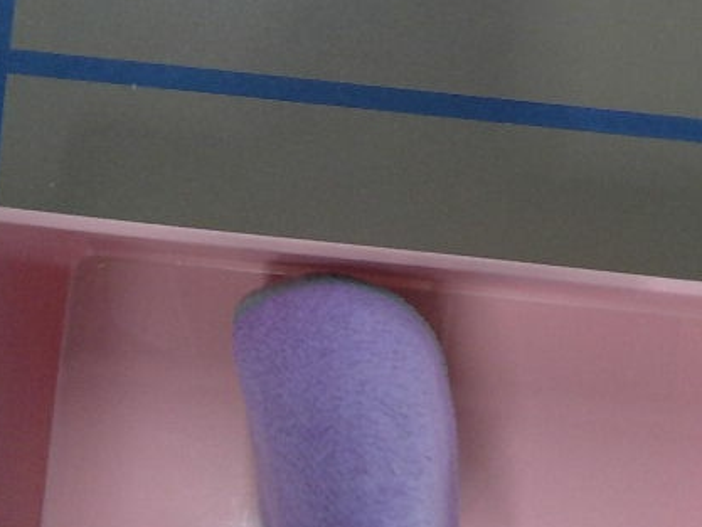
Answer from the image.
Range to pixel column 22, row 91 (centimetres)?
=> 31 centimetres
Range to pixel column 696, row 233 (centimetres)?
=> 33 centimetres
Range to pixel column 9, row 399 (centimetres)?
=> 26 centimetres
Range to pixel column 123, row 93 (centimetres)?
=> 31 centimetres
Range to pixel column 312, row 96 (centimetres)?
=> 32 centimetres
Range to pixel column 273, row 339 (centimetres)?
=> 24 centimetres
